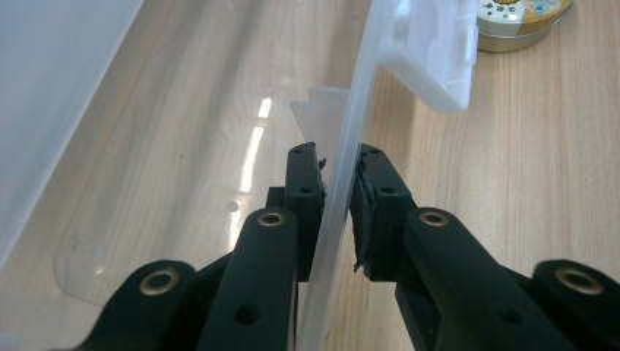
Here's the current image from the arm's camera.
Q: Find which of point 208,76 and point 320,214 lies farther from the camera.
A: I'd go with point 208,76.
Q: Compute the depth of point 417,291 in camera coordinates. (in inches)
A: It's 3 in away.
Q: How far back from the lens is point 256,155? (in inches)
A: It's about 8 in away.
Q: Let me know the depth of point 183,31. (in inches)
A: 10 in or so.
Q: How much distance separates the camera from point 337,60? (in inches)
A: 8 in, roughly.
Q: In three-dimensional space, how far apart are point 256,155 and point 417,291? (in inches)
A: Close to 6 in.
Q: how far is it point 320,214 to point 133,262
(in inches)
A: It comes to 6 in.
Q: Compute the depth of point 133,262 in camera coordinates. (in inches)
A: Roughly 7 in from the viewpoint.
